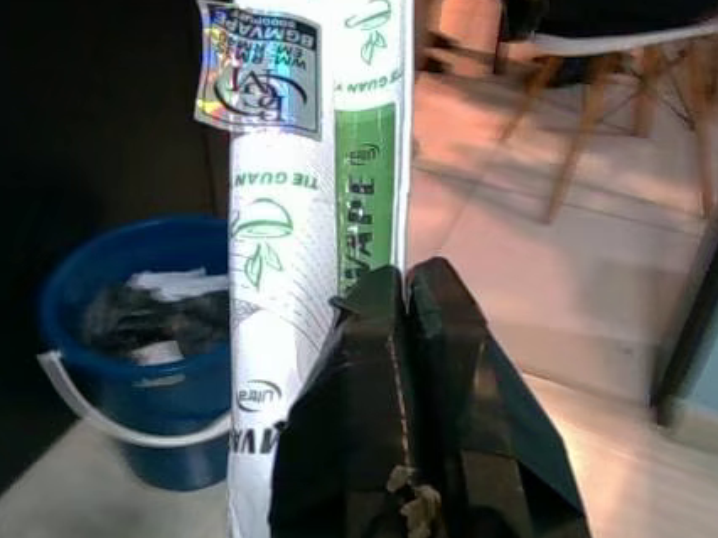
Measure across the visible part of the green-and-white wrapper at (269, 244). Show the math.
Actual size: about 1.9 cm
Edges: (230, 244), (336, 245)
Size in pixels = sqrt((336 - 230)^2 + (245 - 244)^2) = 106 px
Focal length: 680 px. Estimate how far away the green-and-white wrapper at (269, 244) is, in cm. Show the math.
Distance = focal length * actual size / size in pixels = 680 * 1.9 / 106 = 12.2 cm
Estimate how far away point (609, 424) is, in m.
1.004
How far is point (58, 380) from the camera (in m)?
0.778
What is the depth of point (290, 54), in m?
0.124
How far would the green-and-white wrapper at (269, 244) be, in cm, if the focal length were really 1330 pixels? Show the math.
Distance = focal length * actual size / size in pixels = 1330 * 1.9 / 106 = 23.8 cm
